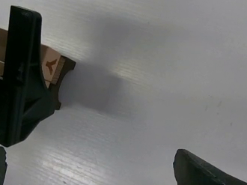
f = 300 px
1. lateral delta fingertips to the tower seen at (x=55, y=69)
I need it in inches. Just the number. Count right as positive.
-1.6
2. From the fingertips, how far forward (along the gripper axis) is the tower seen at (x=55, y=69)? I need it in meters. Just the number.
0.146
